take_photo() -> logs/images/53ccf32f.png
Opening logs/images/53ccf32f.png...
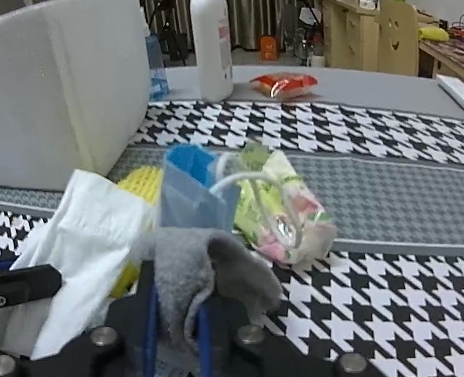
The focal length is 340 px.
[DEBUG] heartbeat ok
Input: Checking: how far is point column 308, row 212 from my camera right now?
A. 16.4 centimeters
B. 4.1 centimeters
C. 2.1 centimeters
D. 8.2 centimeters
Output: A
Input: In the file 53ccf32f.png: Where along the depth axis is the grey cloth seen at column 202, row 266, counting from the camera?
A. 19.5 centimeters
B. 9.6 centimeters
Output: B
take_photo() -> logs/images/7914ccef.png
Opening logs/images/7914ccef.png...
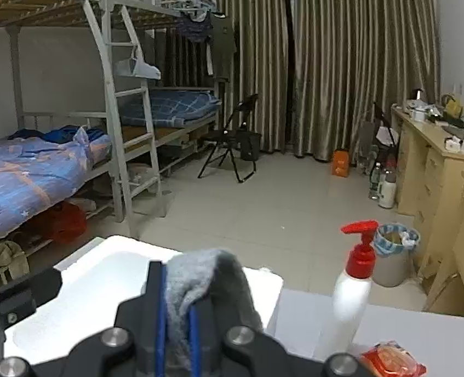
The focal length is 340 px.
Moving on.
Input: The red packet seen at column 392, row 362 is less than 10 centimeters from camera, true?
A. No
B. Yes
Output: A
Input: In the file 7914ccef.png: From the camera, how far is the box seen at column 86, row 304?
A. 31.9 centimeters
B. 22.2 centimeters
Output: B
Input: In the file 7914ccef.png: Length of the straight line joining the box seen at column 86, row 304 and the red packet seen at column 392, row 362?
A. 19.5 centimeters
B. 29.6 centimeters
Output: B
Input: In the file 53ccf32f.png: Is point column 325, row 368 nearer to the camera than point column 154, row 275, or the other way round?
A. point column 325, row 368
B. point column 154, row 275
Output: A
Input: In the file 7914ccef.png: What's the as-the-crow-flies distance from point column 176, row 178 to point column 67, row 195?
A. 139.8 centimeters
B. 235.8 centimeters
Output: A
